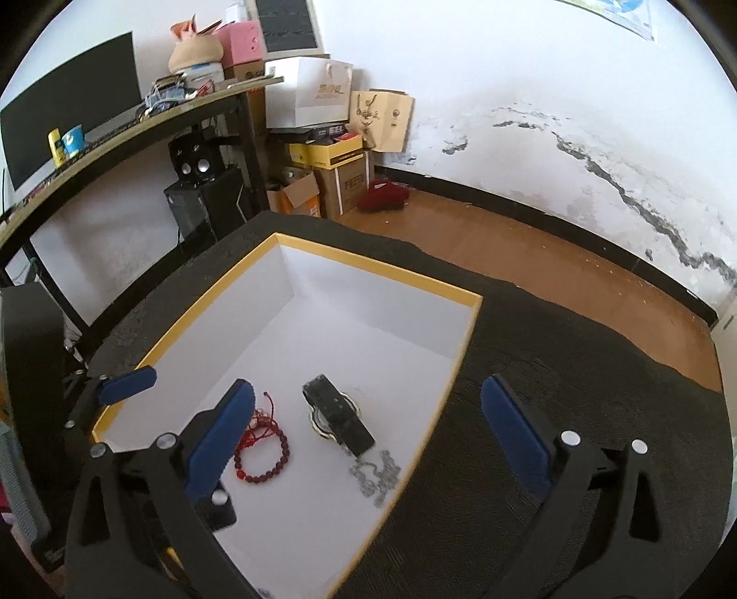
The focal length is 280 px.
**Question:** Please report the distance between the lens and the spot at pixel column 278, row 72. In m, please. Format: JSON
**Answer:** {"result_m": 0.866}

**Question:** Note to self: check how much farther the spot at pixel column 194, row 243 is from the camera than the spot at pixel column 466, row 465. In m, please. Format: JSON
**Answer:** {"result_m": 0.853}

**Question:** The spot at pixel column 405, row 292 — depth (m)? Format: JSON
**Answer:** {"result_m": 0.273}

